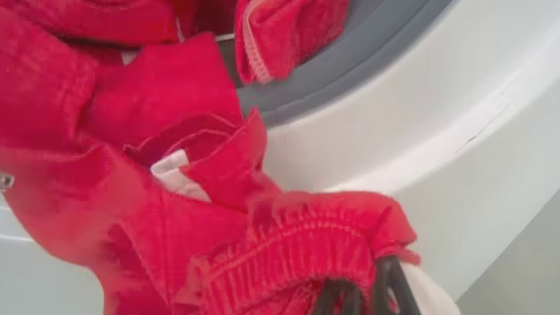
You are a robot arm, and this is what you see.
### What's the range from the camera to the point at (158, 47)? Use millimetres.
226mm

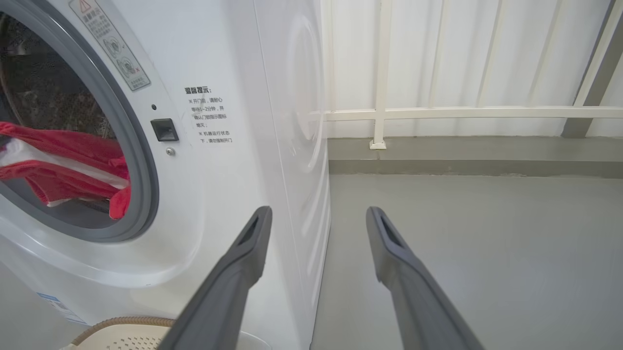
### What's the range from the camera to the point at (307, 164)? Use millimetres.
413mm

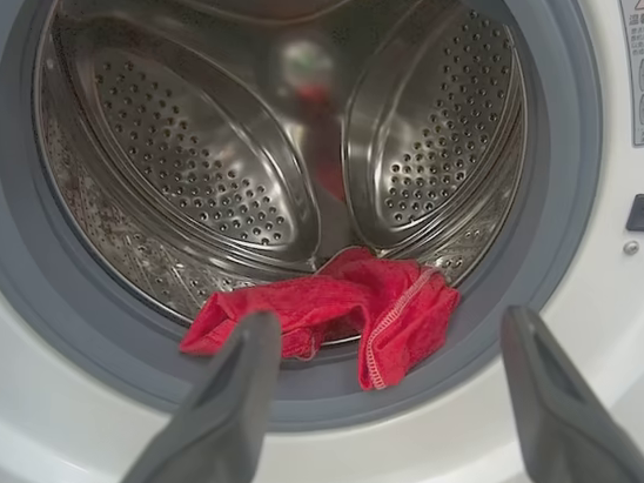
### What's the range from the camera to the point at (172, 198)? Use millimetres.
716mm

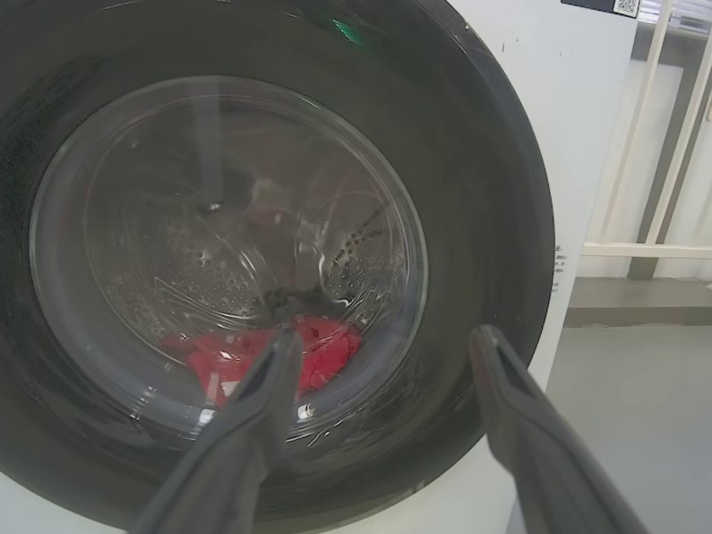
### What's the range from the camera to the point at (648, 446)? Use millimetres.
857mm

